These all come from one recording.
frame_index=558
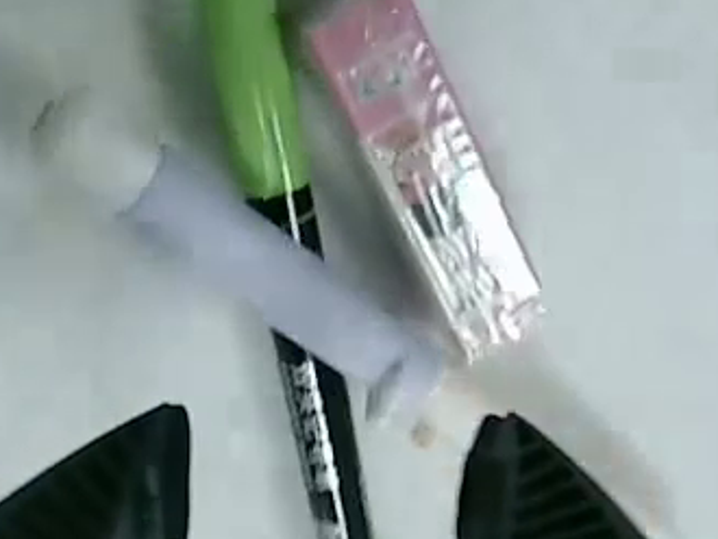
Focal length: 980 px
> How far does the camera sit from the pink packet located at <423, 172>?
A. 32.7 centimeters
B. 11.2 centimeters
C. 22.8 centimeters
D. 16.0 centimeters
D. 16.0 centimeters
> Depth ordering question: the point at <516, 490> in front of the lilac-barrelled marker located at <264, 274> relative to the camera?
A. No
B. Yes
B. Yes
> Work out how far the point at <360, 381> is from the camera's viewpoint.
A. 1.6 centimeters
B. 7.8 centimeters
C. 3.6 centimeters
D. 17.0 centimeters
D. 17.0 centimeters
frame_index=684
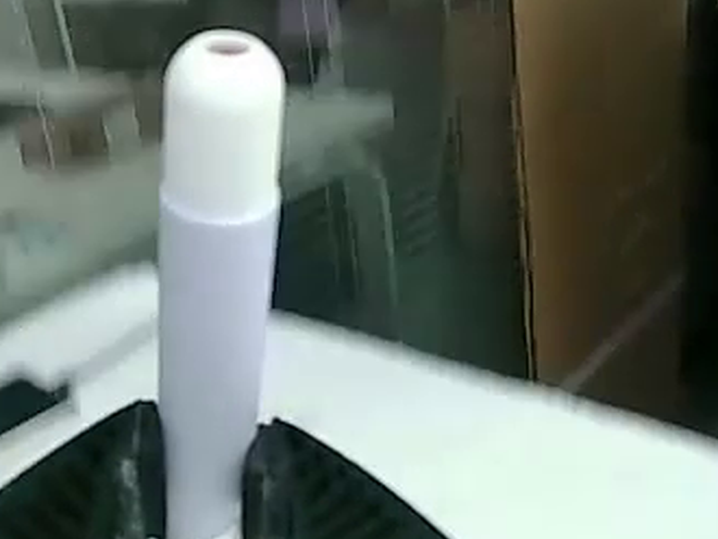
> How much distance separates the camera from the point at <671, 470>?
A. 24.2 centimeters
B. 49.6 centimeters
B. 49.6 centimeters
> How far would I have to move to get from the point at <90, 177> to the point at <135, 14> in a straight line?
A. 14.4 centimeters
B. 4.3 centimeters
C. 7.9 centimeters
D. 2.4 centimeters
A. 14.4 centimeters
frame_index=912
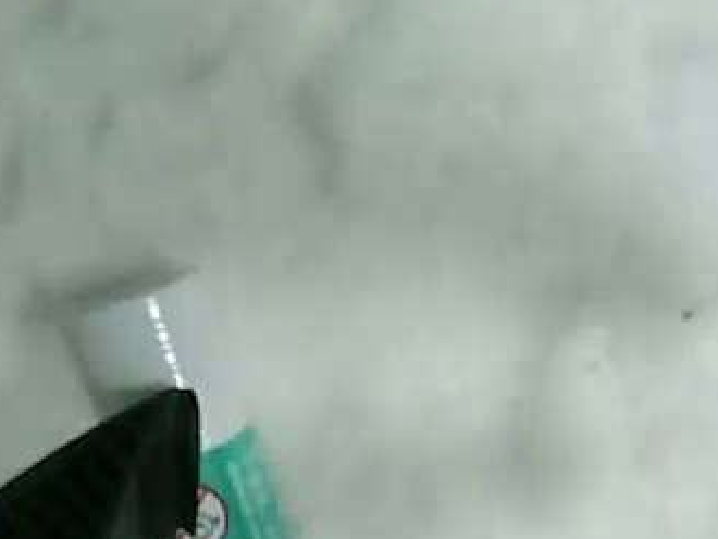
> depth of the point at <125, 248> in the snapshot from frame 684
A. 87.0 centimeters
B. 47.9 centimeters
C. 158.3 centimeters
A. 87.0 centimeters
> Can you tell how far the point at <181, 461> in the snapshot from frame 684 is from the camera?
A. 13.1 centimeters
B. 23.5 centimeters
A. 13.1 centimeters
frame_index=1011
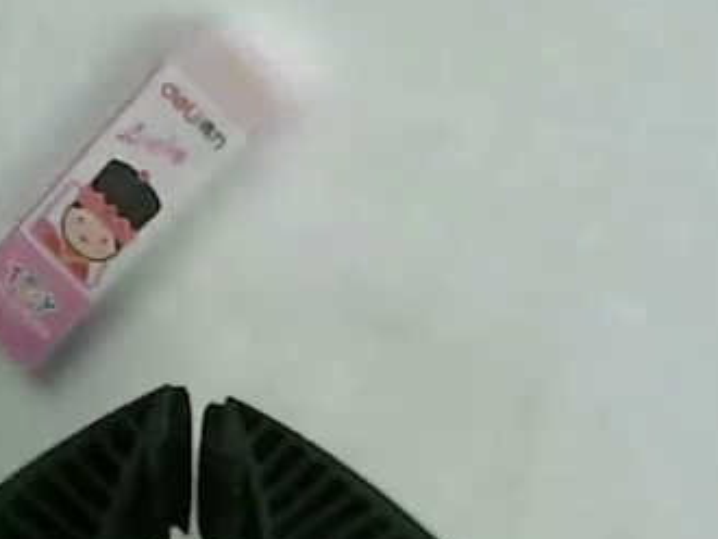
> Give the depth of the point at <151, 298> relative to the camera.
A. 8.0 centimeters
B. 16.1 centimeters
B. 16.1 centimeters
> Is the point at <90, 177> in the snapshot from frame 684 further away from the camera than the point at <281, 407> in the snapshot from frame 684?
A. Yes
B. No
A. Yes
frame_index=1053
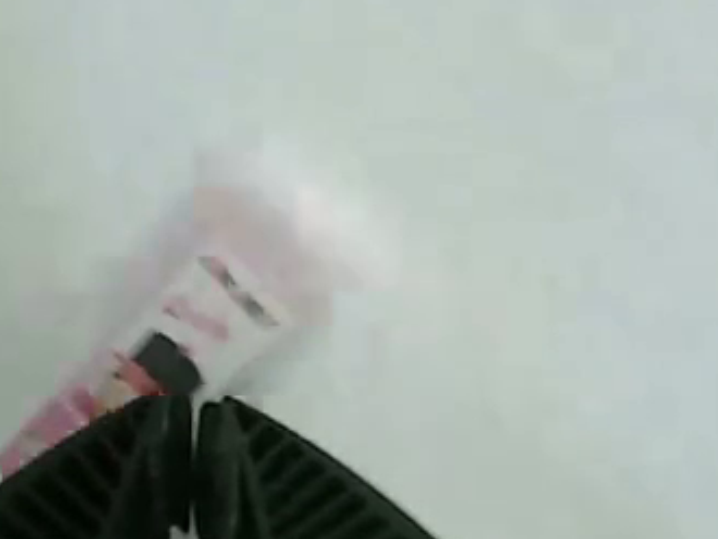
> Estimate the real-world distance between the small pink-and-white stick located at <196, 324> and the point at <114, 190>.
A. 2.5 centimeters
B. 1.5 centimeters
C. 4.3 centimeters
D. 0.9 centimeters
A. 2.5 centimeters
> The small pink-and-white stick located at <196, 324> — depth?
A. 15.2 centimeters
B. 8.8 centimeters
A. 15.2 centimeters
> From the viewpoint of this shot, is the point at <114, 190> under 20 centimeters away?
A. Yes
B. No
A. Yes
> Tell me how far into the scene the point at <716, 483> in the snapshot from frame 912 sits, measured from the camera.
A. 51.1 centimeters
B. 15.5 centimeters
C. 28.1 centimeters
B. 15.5 centimeters
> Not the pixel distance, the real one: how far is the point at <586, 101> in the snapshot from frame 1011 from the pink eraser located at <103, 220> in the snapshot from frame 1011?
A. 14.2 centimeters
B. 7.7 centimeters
B. 7.7 centimeters
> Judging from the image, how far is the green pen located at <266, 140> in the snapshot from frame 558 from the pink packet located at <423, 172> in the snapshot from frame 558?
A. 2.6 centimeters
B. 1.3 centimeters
A. 2.6 centimeters
